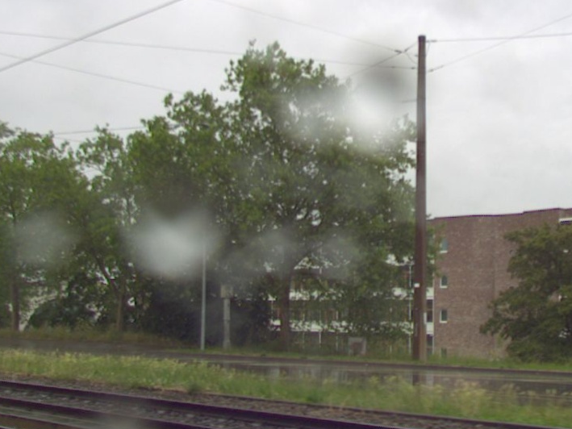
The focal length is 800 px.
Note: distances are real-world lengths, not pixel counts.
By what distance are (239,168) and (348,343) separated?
12862 mm

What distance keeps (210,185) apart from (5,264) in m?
19.0

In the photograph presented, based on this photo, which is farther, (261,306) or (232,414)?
(261,306)

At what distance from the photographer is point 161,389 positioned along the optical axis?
46.3 feet

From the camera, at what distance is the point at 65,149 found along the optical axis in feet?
152

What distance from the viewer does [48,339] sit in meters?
49.8

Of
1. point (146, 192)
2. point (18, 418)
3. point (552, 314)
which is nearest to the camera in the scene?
point (18, 418)

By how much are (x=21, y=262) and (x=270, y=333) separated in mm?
16681

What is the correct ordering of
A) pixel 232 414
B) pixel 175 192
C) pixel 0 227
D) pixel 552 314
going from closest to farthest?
pixel 232 414
pixel 552 314
pixel 175 192
pixel 0 227

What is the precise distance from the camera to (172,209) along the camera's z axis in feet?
120

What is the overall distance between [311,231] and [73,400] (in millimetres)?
28786

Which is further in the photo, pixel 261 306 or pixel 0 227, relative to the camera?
pixel 0 227

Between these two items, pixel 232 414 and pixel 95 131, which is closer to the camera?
pixel 232 414

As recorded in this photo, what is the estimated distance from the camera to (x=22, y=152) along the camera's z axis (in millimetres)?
55142

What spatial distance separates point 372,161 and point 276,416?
25.8 m

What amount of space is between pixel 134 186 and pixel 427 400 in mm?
29756

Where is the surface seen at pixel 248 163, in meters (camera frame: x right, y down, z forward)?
(-1.68, -2.24, 37.09)

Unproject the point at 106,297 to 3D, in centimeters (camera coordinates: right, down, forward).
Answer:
(-1141, 519, 5136)

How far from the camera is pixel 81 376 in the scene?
16166mm

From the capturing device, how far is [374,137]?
37381mm

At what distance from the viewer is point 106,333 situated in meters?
50.4

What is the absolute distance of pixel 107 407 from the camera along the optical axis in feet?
40.5

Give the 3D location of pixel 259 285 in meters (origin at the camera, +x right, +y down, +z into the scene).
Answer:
(-1.38, 3.71, 42.59)
